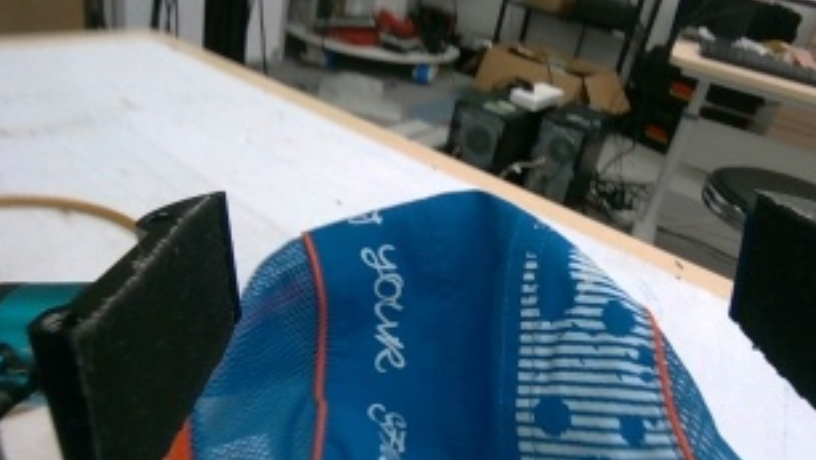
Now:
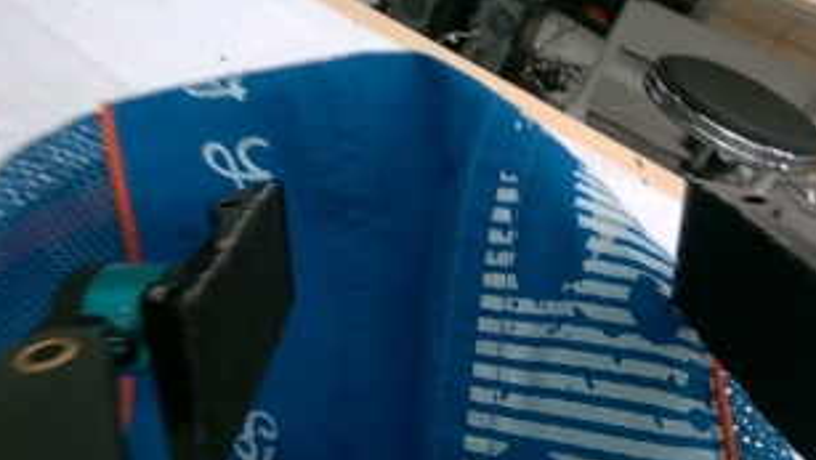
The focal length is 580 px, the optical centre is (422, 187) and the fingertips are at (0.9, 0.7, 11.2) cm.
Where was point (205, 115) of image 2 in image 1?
[361, 234]
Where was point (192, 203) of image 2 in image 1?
[355, 284]
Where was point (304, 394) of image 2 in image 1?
[421, 401]
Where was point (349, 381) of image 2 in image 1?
[448, 393]
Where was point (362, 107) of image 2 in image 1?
[447, 223]
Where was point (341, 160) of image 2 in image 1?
[436, 256]
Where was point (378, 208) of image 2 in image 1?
[458, 284]
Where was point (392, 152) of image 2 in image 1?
[465, 249]
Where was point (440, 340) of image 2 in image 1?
[500, 350]
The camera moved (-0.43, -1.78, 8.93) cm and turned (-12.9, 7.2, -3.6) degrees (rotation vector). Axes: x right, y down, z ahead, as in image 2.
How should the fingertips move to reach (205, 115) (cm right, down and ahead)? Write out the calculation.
In image 1: (361, 234)
Lens distortion: small
With the camera's turn undone = (361, 234) rotated by (12.9, -7.2, 3.6) degrees = (286, 96)
Disparity in x = 286 - 205 = 81 px
Pixels from centre = 286 - 422 = -136 px
Depth = (focal length · move right - pixels from centre · move ahead) / disparity = (580 · (-0.43) - (-136) · 8.93) / 81 = (-249.4 - (-1214.48)) / 81 = 965.08 / 81 = 11.9 cm
Right of the camera = (x - centre x) · depth / focal length = (205 - 422) · 11.9 / 580 = -4.5 cm
Down from the camera = (y - centre y) · depth / focal length = (115 - 187) · 11.9 / 580 = -1.5 cm
Offset = (right, down, depth) - fingertips = (-4.5, -1.5, 11.9) - (0.9, 0.7, 11.2) = (-5.4, -2.2, 0.7) cm
Between the fingers? no
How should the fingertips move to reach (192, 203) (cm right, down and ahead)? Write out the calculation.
In image 1: (355, 284)
Lens distortion: small
With the camera's turn undone = (355, 284) rotated by (12.9, -7.2, 3.6) degrees = (279, 146)
Disparity in x = 279 - 192 = 87 px
Pixels from centre = 279 - 422 = -143 px
Depth = (focal length · move right - pixels from centre · move ahead) / disparity = (580 · (-0.43) - (-143) · 8.93) / 87 = (-249.4 - (-1276.99)) / 87 = 1027.59 / 87 = 11.8 cm
Right of the camera = (x - centre x) · depth / focal length = (192 - 422) · 11.8 / 580 = -4.7 cm
Down from the camera = (y - centre y) · depth / focal length = (203 - 187) · 11.8 / 580 = 0.3 cm
Offset = (right, down, depth) - fingertips = (-4.7, 0.3, 11.8) - (0.9, 0.7, 11.2) = (-5.6, -0.4, 0.6) cm
Between the fingers? no
